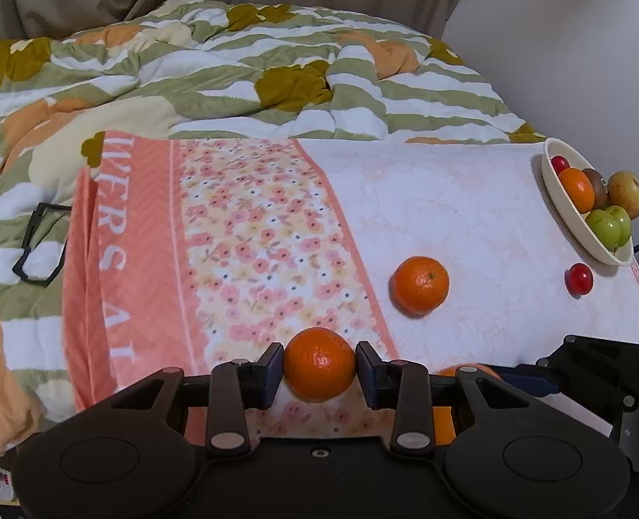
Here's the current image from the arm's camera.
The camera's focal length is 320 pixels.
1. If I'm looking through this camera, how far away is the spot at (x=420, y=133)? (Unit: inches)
23.2 in.
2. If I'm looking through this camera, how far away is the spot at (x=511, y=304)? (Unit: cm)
21.9 cm.
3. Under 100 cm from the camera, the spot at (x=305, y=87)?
Yes.
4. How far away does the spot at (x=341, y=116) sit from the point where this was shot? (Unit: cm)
50.6 cm.
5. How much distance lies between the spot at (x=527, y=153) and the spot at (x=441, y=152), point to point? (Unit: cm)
17.1 cm.
